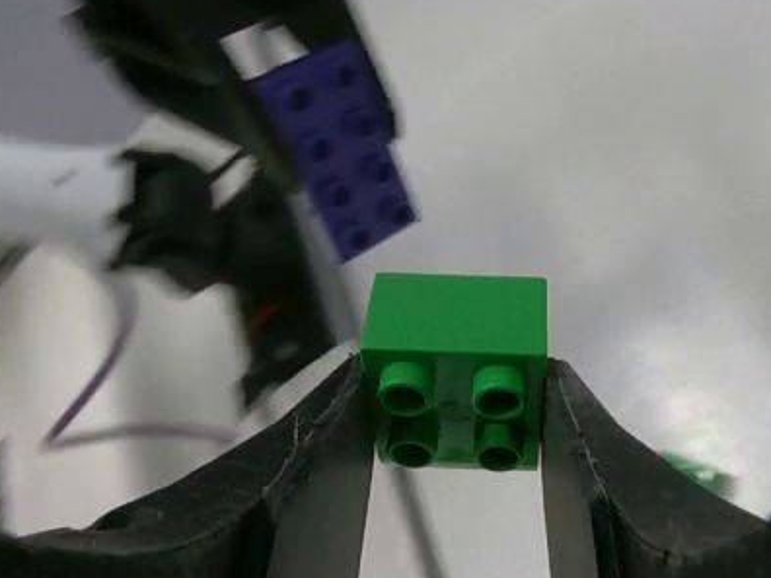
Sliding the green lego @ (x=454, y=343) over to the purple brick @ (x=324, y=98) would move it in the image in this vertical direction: up.
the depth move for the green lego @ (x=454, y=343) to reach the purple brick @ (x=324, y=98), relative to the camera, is farther
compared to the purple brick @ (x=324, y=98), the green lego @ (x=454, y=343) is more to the right in this shot.
